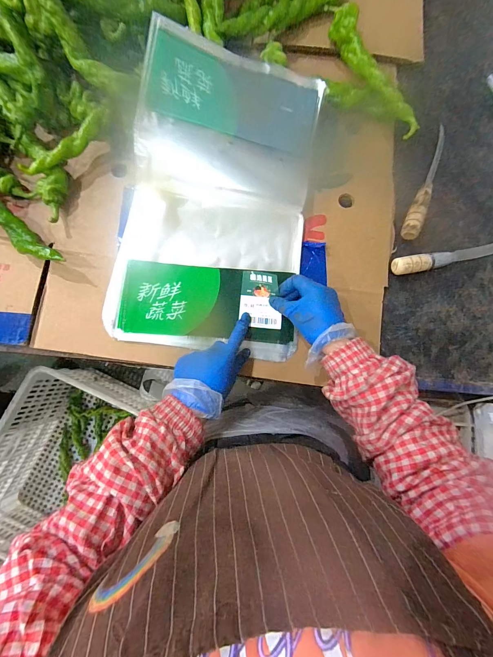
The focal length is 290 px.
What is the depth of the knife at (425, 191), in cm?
43.5
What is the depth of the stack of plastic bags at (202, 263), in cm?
40.3
